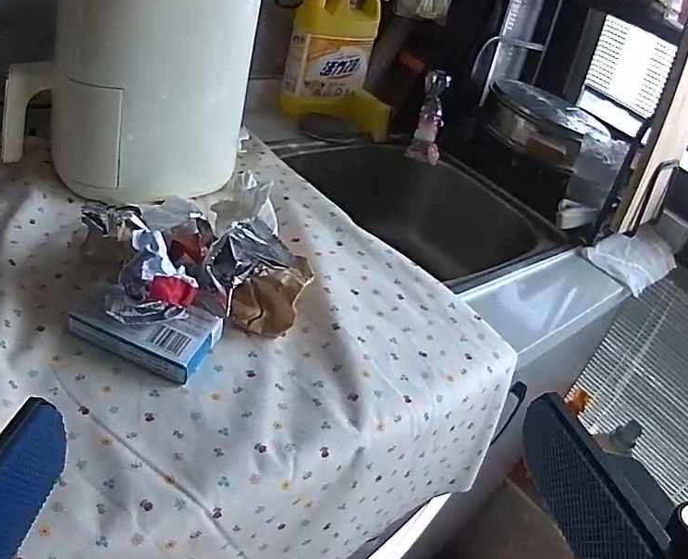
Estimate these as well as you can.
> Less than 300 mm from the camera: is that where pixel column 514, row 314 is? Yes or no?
no
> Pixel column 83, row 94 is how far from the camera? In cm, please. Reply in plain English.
The camera is separated from pixel column 83, row 94 by 48.2 cm.
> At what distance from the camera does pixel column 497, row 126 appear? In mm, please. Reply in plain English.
Pixel column 497, row 126 sits 838 mm from the camera.
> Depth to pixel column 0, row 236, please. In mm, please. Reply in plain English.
From where the picture was taken, pixel column 0, row 236 is about 462 mm away.
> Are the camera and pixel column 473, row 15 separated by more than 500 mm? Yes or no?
yes
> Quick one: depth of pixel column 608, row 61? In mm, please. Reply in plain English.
The camera sees pixel column 608, row 61 at a depth of 927 mm.
